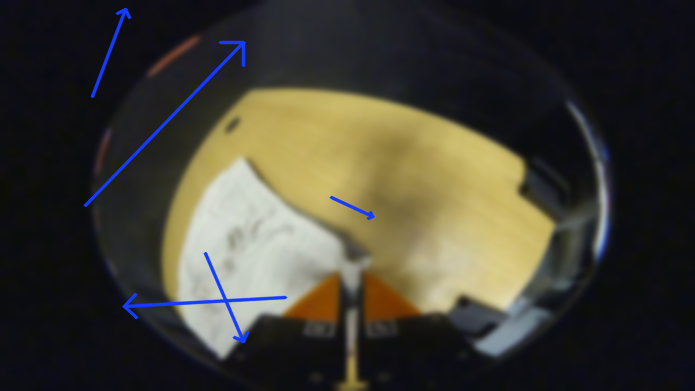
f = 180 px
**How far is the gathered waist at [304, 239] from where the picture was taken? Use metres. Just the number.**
0.171

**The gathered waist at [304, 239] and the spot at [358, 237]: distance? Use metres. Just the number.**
0.056

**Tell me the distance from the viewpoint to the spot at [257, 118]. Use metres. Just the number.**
0.288

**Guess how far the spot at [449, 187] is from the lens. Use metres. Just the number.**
0.158

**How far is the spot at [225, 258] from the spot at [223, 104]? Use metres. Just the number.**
0.477

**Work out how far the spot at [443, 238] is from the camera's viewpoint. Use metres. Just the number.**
0.145

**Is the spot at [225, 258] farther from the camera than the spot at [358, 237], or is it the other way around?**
spot at [225, 258]

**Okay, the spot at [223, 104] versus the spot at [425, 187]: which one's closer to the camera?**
spot at [425, 187]

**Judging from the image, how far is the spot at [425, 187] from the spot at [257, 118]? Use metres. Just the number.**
0.343

